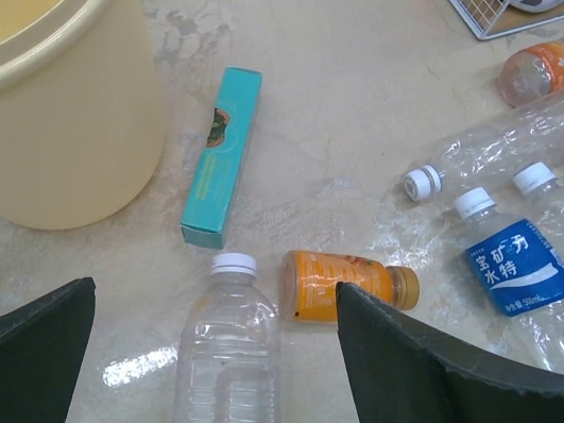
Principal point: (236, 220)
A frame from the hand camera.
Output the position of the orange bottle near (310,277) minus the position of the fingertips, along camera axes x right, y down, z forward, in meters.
(0.070, 0.023, 0.194)
